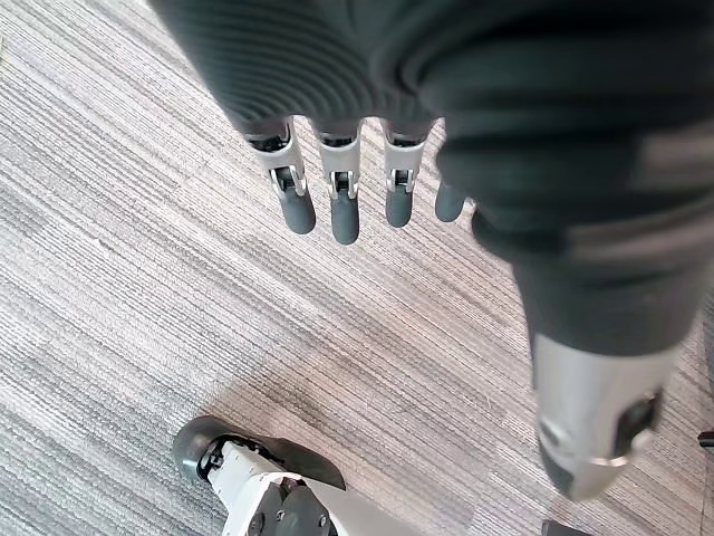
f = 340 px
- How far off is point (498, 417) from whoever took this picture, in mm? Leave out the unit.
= 452
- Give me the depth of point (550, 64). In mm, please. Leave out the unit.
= 41
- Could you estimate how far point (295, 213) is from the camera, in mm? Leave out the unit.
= 161
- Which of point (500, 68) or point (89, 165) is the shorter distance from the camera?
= point (500, 68)
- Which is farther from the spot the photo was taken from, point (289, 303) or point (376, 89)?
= point (289, 303)
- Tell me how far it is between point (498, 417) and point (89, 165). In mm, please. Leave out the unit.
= 600
